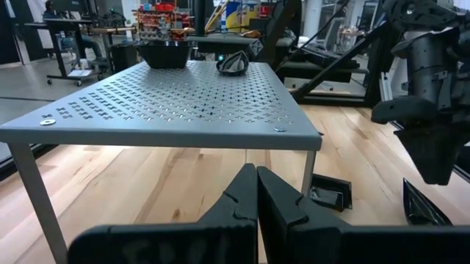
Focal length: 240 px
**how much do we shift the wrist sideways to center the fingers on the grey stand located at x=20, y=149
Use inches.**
6.7 inches left.

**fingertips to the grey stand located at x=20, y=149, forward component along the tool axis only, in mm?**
62 millimeters.

